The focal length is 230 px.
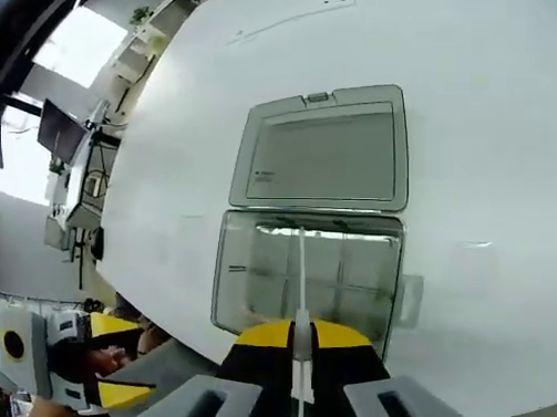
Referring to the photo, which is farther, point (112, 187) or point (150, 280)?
point (112, 187)

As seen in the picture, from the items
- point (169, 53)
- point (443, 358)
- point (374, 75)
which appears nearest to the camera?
point (443, 358)

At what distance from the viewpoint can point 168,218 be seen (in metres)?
0.36

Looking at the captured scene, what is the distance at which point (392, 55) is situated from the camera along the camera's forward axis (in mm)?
218

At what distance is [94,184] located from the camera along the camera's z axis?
8.083 feet

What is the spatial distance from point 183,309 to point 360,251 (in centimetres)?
26.1

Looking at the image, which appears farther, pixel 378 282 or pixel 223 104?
pixel 223 104

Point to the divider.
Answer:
(300, 280)

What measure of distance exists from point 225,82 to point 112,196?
473 mm

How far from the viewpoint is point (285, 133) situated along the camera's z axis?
0.770ft

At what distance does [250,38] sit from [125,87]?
4647mm

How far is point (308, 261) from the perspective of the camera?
219 millimetres

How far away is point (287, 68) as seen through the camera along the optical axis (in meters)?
0.30

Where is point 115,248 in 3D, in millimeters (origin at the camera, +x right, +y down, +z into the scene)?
(-410, 94, 475)

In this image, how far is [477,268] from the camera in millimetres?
137

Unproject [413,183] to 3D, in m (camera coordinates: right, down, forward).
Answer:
(0.121, -0.024, 0.185)

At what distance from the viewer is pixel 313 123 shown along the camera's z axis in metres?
0.22

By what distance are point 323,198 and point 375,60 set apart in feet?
0.65
